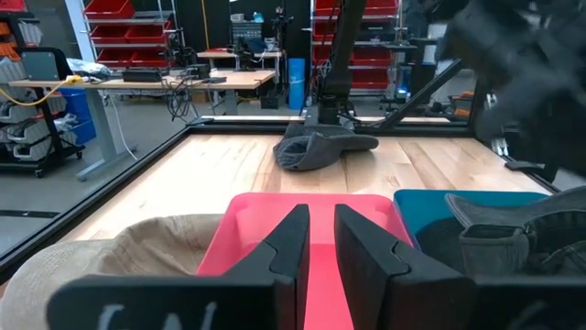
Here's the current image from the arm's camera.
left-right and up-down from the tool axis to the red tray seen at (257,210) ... left: 5.8 centimeters; down: 11.8 centimeters
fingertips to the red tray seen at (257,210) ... 26.4 centimeters
